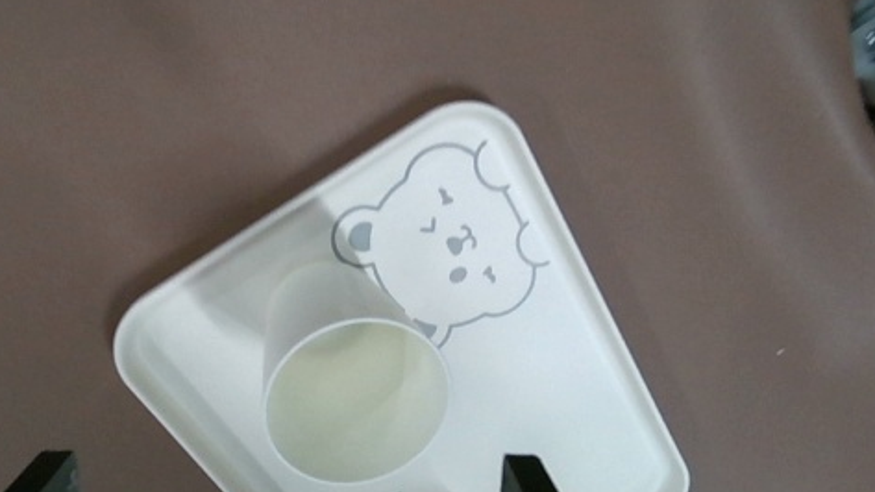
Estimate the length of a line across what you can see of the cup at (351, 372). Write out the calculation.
Real size ≈ 7.6 cm
Edge pixels: (263, 372), (446, 372)
Apparent size = 446 - 263 = 183 px
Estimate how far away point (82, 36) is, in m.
0.297
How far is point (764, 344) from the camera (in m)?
0.421
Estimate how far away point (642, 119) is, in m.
0.358
